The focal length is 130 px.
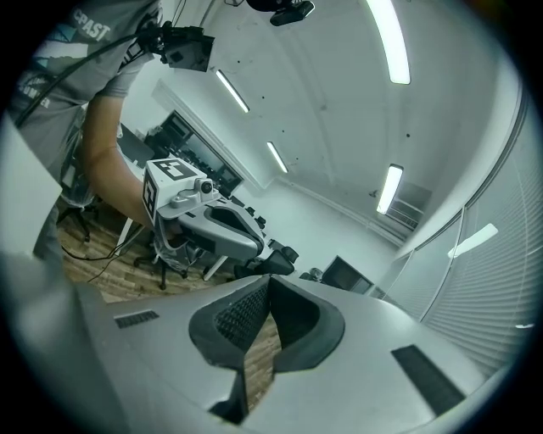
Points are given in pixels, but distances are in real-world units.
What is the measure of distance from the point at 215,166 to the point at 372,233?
222.98 inches

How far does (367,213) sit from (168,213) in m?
4.57

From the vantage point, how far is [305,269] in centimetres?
364.9

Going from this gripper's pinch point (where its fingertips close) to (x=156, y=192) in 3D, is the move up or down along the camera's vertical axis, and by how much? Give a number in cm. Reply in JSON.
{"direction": "up", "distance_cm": 7.5}

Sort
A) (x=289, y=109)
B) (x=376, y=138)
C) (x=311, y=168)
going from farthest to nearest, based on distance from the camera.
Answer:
(x=311, y=168)
(x=289, y=109)
(x=376, y=138)

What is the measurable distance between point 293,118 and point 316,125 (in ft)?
2.05

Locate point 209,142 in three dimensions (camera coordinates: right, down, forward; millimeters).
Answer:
(-2018, -2337, 3679)

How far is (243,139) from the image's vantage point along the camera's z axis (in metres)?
4.15

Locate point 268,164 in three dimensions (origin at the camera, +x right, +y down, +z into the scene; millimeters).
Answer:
(-107, -2044, 5170)

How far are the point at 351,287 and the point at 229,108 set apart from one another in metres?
6.50

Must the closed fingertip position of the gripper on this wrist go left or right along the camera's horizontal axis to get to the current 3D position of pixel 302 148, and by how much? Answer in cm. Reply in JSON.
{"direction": "right", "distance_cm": 91.8}

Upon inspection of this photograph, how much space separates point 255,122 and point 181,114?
2319mm

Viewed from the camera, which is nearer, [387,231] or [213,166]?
[387,231]

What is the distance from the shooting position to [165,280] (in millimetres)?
1231

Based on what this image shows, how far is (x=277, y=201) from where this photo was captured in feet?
16.79

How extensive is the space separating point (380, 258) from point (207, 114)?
6708mm

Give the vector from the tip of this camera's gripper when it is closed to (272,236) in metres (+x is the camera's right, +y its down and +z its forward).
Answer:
(0.067, 0.763, 4.435)

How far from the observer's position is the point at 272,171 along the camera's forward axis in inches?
214.14

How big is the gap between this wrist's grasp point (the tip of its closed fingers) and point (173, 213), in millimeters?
116

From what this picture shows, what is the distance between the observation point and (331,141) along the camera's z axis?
2624 mm

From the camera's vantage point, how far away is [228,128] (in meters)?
3.72

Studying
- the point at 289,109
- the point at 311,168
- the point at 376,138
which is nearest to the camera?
the point at 376,138

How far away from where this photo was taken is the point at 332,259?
3.45 meters

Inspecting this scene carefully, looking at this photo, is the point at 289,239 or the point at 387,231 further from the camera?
the point at 289,239

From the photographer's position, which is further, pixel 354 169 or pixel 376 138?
pixel 354 169

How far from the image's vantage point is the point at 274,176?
18.456 ft

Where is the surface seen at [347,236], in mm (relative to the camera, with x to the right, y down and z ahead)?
(2328, 693, 3532)
